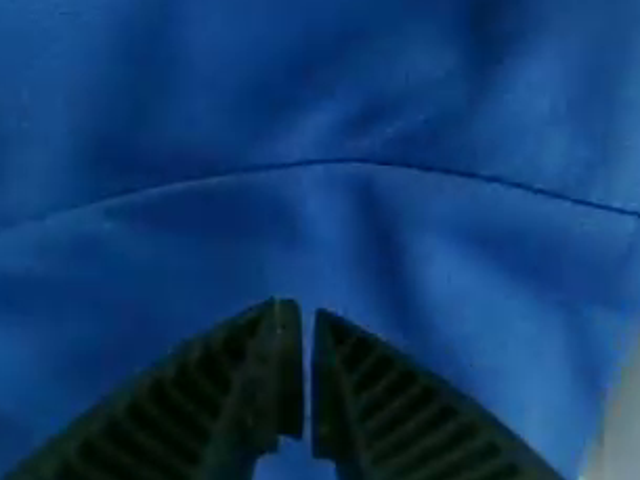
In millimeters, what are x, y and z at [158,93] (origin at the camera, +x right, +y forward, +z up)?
(-23, 136, 21)

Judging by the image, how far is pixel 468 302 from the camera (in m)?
0.14

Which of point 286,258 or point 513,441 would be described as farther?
point 286,258

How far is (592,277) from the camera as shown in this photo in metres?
0.14

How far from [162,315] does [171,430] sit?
0.03 metres

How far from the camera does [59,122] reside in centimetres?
13.6

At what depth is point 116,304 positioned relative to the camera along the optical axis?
138 millimetres

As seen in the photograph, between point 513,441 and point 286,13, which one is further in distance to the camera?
point 286,13

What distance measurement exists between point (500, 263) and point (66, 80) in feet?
0.22

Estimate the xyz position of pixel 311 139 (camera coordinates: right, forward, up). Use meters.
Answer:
(-0.001, 0.138, 0.015)

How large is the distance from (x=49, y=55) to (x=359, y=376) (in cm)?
6.3

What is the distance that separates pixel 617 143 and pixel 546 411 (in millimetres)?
40

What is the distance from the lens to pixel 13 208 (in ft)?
0.45

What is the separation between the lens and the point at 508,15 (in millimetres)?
132

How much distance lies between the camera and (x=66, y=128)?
0.14 metres

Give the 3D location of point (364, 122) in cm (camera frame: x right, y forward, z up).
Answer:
(0.6, 13.7, 1.7)

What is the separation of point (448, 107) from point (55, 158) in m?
0.06

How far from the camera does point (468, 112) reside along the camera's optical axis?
0.441 feet

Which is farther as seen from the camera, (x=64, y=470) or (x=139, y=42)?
(x=139, y=42)

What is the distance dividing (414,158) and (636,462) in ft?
0.19

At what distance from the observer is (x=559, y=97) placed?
132 millimetres
